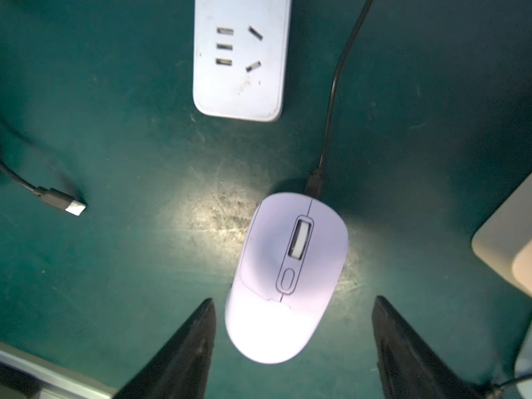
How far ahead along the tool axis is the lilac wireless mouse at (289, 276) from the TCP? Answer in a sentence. In the gripper's forward direction, the gap from the tips to the lilac wireless mouse at (289, 276) measures 0.016 meters.
